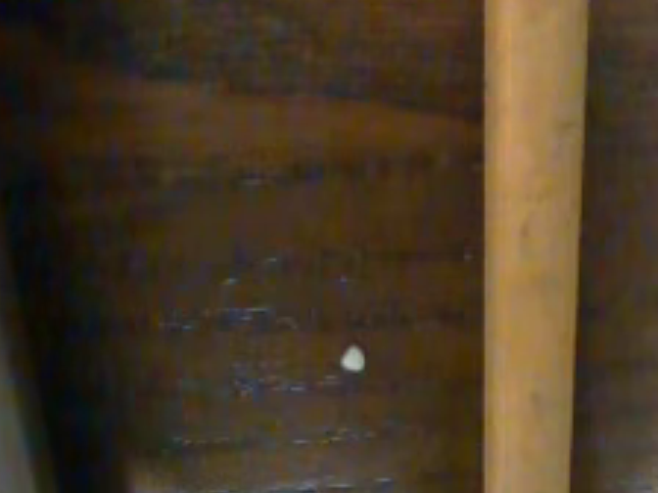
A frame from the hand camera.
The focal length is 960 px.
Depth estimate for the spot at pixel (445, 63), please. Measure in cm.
7.5
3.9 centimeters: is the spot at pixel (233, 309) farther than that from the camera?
yes
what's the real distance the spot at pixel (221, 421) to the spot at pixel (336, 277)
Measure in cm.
1.7
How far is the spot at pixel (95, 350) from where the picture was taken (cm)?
8.6
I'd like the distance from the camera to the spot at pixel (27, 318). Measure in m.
0.085
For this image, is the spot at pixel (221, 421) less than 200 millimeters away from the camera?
yes
